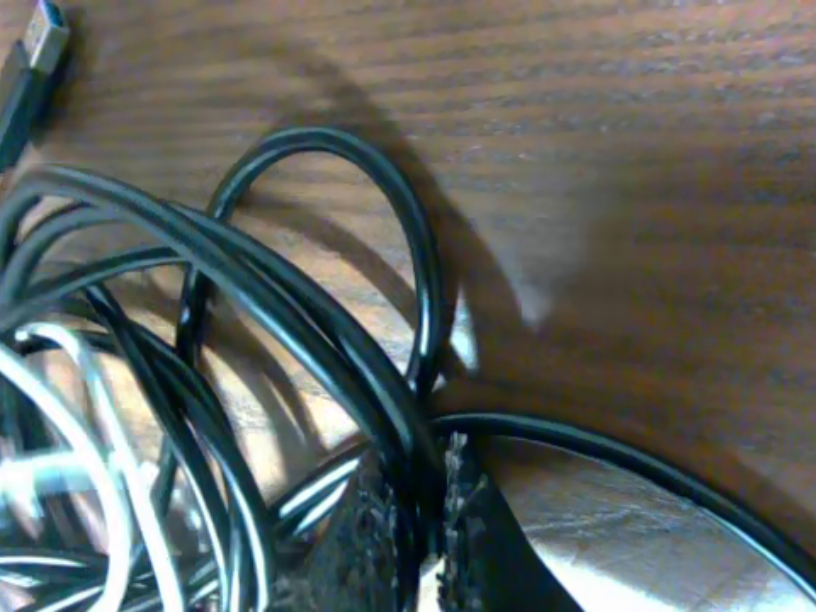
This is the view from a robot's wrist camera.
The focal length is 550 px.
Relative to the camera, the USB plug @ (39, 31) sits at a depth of 12 cm.
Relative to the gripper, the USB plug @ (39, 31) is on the left.
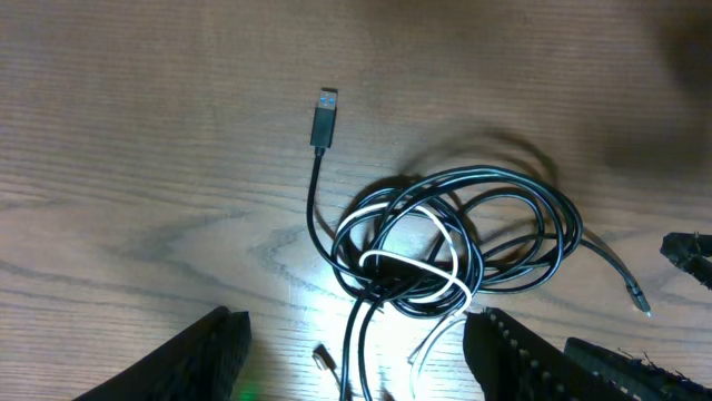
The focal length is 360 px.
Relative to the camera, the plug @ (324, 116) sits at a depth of 26 cm.
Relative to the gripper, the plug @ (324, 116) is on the left.
